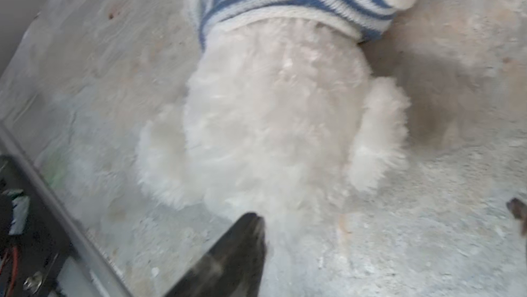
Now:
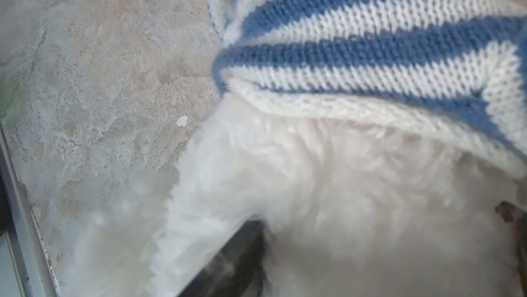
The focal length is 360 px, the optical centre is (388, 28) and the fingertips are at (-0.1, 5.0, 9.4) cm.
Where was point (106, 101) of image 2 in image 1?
[132, 136]
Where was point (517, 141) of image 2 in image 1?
[335, 8]
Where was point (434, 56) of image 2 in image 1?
out of view
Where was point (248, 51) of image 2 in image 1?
[216, 8]
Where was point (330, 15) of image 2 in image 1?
out of view
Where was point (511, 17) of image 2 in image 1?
out of view
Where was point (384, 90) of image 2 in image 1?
[277, 0]
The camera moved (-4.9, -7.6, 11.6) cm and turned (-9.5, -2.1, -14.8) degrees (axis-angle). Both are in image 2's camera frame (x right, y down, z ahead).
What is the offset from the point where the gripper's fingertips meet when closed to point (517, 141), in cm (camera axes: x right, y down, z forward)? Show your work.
Same point in image 1: (335, 8)
Lens distortion: small
Corrected for the turn = (335, 8) rotated by (9.5, 2.1, 14.8) degrees = (362, -64)
Shift in y = -64 - 141 = -205 px
Pixels from centre = -64 - 28 = -92 px
Depth = (focal length * move down - pixels from centre * move ahead) / shift = (360 * (-7.6) - (-92) * 11.6) / (-205) = (-2736 - (-1067.2)) / (-205) = -1668.8 / (-205) = 8.1 cm
Right of the camera ~ 2.9 cm
Down from the camera ~ 2.4 cm
From the fingertips = (right, down, depth) - fingertips = (2.9, 2.4, 8.1) - (-0.1, 5.0, 9.4) = (3.0, -2.6, -1.3) cm
If I closed now, would that point be between the fingertips? no
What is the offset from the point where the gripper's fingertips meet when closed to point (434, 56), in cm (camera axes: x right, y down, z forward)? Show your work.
Same point in image 1: out of view, so can't triangulate
Depth ~ 8.1 cm
Right of the camera = (x - centre x) * depth / focal length = (434 - 388) * 8.1 / 360 = 1.0 cm
Down from the camera = (y - centre y) * depth / focal length = (56 - 28) * 8.1 / 360 = 0.6 cm
From the fingertips = (right, down, depth) - fingertips = (1.0, 0.6, 8.1) - (-0.1, 5.0, 9.4) = (1.1, -4.4, -1.3) cm
If I closed now, would that point be between the fingertips? no
